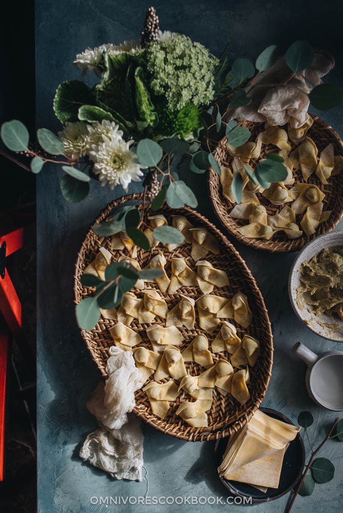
More than 6in wide: is that true of the round woven basket located at (238,280)? (yes/no)

Yes.

Tell me if the stack of wonton wrapper would slide into a 8in opening without touching the sides. (yes/no)

Yes.

How wide is the green flower cluster from the gripper's point of view (inches)?

3.6

The round woven basket located at (238,280) — real length (inches)?

14.9

